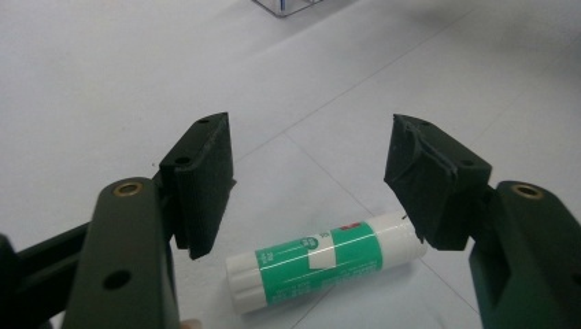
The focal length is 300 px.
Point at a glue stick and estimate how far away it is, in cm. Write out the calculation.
Pixel: (326, 258)
Opposite edges: (318, 235), (332, 283)
Apparent size = sqrt((332 - 318)^2 + (283 - 235)^2) = 50 px
Real size ≈ 2.3 cm
Distance = focal length * real size / apparent size = 300 * 2.3 / 50 = 13.8 cm
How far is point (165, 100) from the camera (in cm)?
21.6
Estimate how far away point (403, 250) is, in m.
0.143
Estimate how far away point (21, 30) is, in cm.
24.8
